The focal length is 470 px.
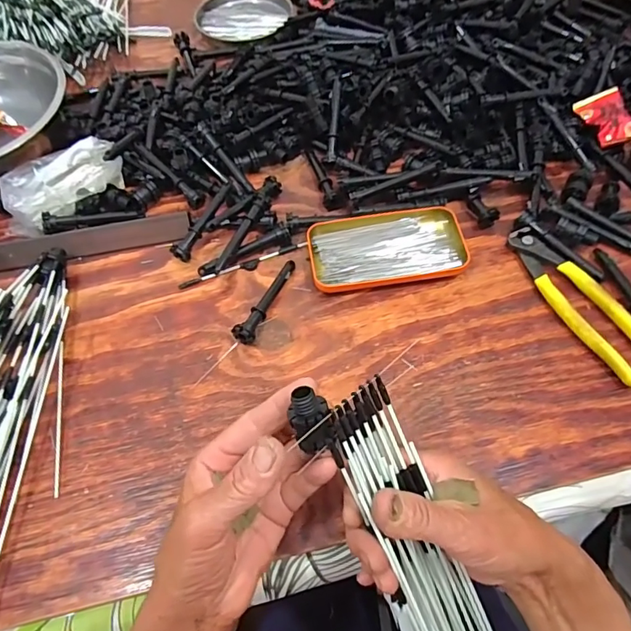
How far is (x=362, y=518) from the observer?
27.3cm

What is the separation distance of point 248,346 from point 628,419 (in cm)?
31.6

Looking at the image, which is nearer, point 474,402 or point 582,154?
point 474,402

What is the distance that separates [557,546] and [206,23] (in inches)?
30.45

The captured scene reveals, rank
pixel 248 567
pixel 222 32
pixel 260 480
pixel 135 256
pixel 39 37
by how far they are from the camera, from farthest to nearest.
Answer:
pixel 222 32, pixel 39 37, pixel 135 256, pixel 248 567, pixel 260 480

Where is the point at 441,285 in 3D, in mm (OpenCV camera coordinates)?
(119, -27, 450)

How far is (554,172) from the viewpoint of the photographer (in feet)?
1.75

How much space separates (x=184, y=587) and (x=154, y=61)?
681 millimetres

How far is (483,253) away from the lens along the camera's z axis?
46.7cm

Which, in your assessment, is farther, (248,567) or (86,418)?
(86,418)

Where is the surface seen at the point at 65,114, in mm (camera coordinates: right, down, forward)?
(-308, -246, 587)

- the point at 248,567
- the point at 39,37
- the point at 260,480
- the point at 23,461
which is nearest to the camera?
the point at 260,480

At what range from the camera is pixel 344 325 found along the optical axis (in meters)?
0.43

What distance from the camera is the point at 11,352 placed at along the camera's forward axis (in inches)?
15.27

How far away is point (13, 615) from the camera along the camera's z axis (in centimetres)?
31.7

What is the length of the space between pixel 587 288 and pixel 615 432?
130 mm

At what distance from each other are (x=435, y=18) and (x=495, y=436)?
1.783 feet

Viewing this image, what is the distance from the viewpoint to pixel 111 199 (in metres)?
0.50

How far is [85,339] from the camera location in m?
0.43

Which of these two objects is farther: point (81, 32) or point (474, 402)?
point (81, 32)

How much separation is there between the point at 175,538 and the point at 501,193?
469mm

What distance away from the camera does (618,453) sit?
363 millimetres

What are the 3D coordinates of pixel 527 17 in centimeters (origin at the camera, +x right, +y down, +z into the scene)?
(26.5, -37.1, 61.6)
